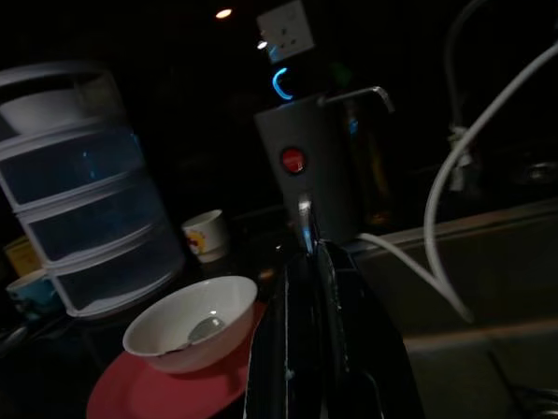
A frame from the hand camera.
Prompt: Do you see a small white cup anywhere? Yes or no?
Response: yes

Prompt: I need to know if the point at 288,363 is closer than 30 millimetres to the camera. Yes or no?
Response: no

